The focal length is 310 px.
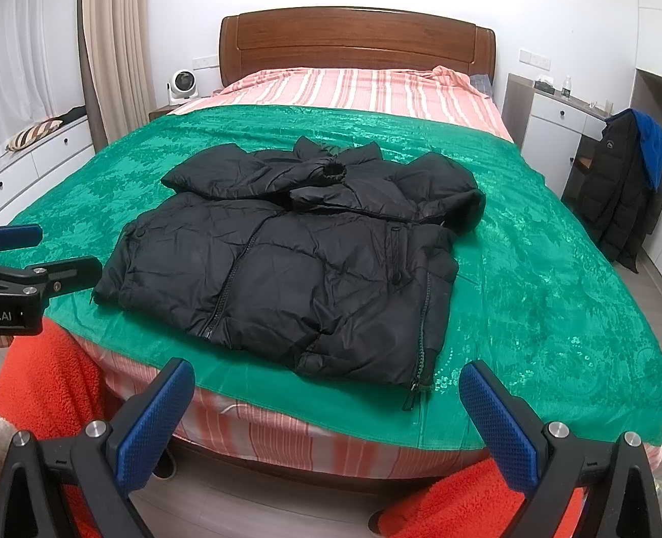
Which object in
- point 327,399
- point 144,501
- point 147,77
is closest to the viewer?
point 327,399

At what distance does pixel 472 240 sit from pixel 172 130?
3.948 feet

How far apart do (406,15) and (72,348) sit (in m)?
2.579

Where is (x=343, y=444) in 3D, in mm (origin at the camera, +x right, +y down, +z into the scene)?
(17, 223, 357)

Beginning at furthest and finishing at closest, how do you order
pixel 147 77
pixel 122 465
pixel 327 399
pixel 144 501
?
pixel 147 77, pixel 144 501, pixel 327 399, pixel 122 465

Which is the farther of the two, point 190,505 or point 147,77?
point 147,77

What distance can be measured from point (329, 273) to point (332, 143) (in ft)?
2.221

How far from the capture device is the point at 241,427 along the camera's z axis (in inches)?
14.71

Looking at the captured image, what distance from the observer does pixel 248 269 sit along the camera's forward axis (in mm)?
419

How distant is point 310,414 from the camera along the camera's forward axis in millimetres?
342

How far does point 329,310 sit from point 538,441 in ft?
1.076

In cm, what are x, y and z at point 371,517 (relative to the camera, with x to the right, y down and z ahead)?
(10.9, 63.6, 61.8)

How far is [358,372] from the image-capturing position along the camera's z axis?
332mm

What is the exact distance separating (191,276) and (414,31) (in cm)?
234.9

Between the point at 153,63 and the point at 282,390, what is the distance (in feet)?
10.754

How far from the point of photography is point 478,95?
1.748 meters

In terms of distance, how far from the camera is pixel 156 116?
6.934ft

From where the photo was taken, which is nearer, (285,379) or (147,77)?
(285,379)

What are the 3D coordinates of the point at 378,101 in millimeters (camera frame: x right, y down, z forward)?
(268, -918, 1550)

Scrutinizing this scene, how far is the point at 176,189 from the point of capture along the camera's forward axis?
2.108 feet

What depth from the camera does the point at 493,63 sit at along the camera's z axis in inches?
69.83

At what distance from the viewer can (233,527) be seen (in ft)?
1.915

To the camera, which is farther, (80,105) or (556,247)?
(80,105)
